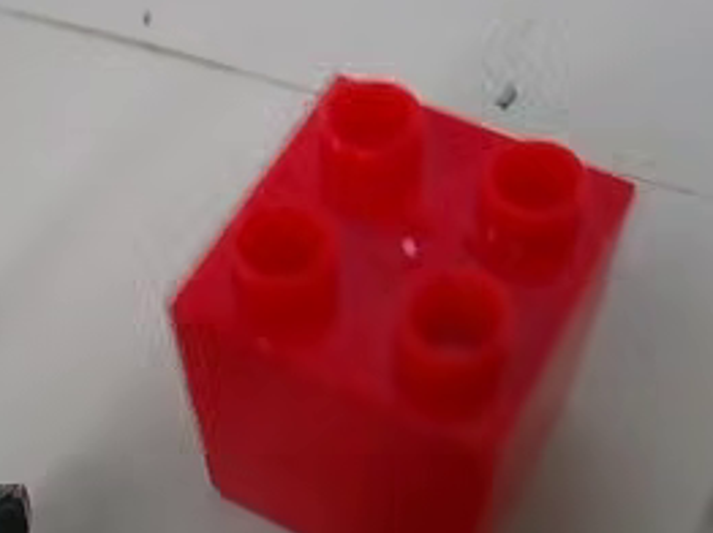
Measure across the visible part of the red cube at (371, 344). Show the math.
Physical span ~ 4.3 cm
Edge pixels: (281, 521), (483, 129)
Span in the image = sqrt((483 - 281)**2 + (521 - 129)**2) = 441 px
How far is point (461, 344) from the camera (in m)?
0.088
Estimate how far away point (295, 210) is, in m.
0.089
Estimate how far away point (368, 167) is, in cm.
9.1
